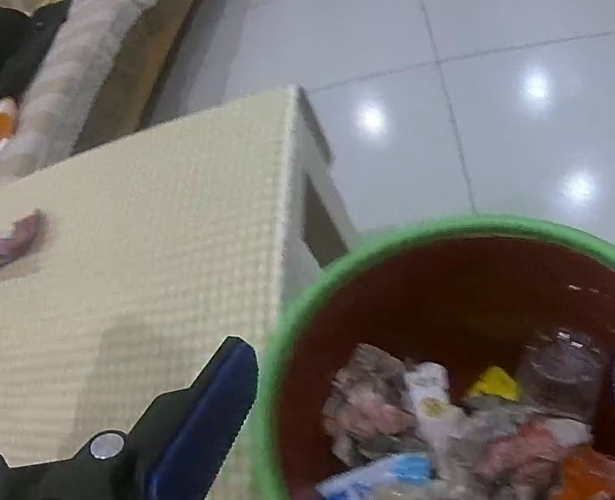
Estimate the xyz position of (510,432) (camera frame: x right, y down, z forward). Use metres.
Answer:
(0.102, 0.099, 0.233)

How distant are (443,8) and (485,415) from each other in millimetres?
1272

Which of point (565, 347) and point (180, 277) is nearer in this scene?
point (565, 347)

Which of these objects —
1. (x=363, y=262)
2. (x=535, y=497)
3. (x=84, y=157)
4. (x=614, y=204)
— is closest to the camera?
(x=535, y=497)

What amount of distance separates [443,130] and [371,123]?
0.169 metres

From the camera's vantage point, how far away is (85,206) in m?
0.490

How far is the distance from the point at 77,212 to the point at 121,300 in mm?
152

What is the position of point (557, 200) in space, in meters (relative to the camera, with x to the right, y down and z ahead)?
(0.443, -0.086, 0.800)

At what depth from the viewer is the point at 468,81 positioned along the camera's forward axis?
3.397 feet

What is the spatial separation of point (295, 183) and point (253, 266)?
91mm

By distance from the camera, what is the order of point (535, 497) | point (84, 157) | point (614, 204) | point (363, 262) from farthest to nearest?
point (614, 204) > point (84, 157) > point (363, 262) > point (535, 497)

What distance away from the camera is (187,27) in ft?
5.466

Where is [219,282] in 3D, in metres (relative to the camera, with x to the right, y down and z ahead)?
(-0.067, 0.024, 0.370)

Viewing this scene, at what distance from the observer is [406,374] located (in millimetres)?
327

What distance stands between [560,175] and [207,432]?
893mm

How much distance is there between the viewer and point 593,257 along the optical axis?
255 millimetres

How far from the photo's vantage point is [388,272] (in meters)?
0.308

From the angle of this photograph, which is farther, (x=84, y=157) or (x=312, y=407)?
(x=84, y=157)

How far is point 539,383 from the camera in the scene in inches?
11.99

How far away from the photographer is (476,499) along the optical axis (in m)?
0.237

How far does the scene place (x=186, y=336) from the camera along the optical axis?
13.97 inches

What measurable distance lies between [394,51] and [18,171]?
930 mm

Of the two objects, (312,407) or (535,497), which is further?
(312,407)
